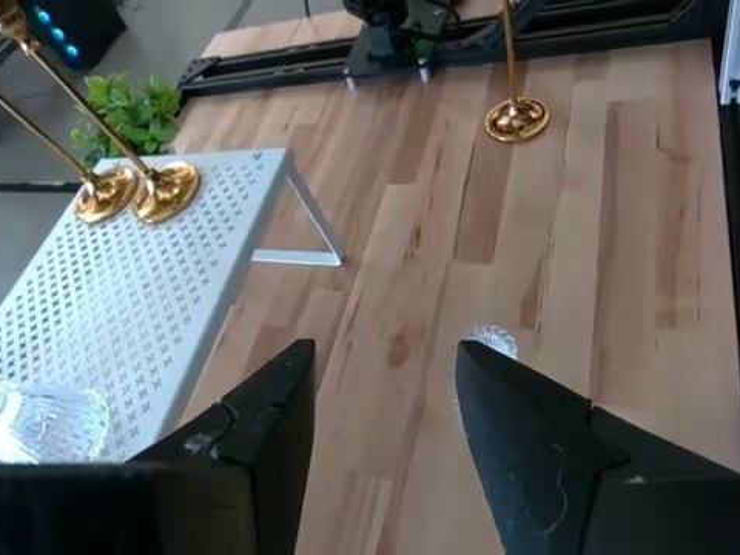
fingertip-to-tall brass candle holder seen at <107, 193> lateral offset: left 22 cm
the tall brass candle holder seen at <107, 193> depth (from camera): 46 cm
